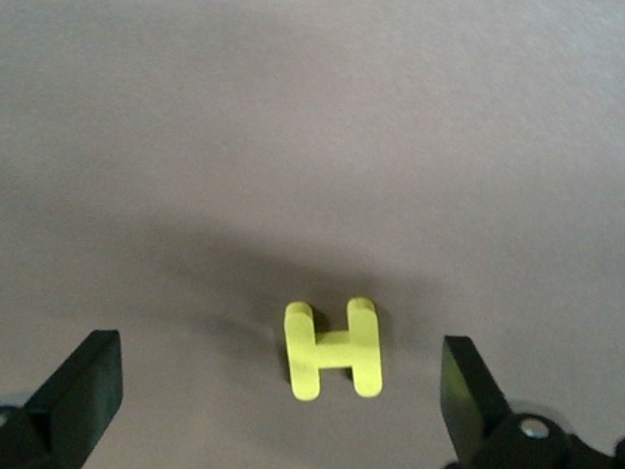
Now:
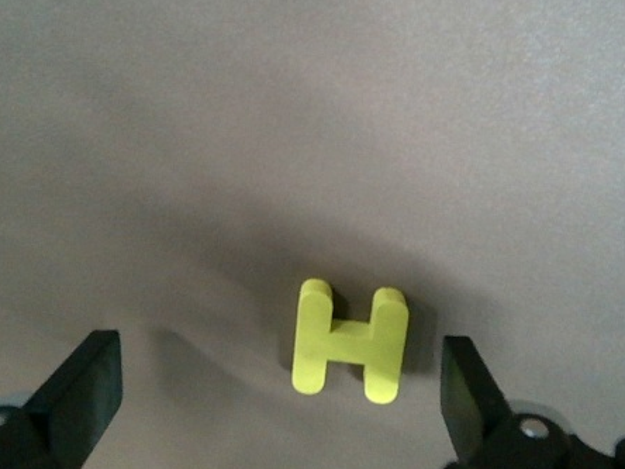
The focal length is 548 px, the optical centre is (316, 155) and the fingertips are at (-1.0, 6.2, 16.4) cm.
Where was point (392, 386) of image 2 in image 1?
[377, 380]
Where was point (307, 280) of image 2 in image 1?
[289, 304]
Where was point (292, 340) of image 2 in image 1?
[285, 355]
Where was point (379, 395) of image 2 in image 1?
[367, 389]
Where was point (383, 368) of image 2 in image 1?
[367, 366]
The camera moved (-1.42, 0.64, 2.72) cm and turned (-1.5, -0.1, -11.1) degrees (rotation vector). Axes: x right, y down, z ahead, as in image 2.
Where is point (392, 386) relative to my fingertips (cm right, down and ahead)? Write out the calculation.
Same point in image 1: (377, 380)
Lens distortion: small
With the camera's turn undone = (377, 380) rotated by (1.5, 0.1, 11.1) degrees = (335, 371)
Parallax in x = 335 - 392 = -57 px
Pixels from centre = 335 - 316 = 19 px
Depth = (focal length × move right - pixels from centre × move ahead) / parallax = (548 × (-1.42) - 19 × 2.72) / (-57) = (-778.16 - 51.68) / (-57) = -829.84 / (-57) = 14.6 cm
Right of the camera = (x - centre x) × depth / focal length = (392 - 316) × 14.6 / 548 = 2.0 cm
Down from the camera = (y - centre y) × depth / focal length = (386 - 155) × 14.6 / 548 = 6.2 cm
From the fingertips = (right, down, depth) - fingertips = (2.0, 6.2, 14.6) - (-1.0, 6.2, 16.4) = (3.0, 0.0, -1.8) cm
Would the fingertips close on that exact spot? maybe
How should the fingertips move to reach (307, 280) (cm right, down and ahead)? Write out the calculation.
Same point in image 1: (289, 304)
Lens distortion: small
With the camera's turn undone = (289, 304) rotated by (1.5, 0.1, 11.1) degrees = (264, 281)
Parallax in x = 264 - 307 = -43 px
Pixels from centre = 264 - 316 = -52 px
Depth = (focal length × move right - pixels from centre × move ahead) / parallax = (548 × (-1.42) - (-52) × 2.72) / (-43) = (-778.16 - (-141.44)) / (-43) = -636.72 / (-43) = 14.8 cm
Right of the camera = (x - centre x) × depth / focal length = (307 - 316) × 14.8 / 548 = -0.2 cm
Down from the camera = (y - centre y) × depth / focal length = (280 - 155) × 14.8 / 548 = 3.4 cm
From the fingertips = (right, down, depth) - fingertips = (-0.2, 3.4, 14.8) - (-1.0, 6.2, 16.4) = (0.8, -2.8, -1.6) cm
Would the fingertips close on that exact spot? no
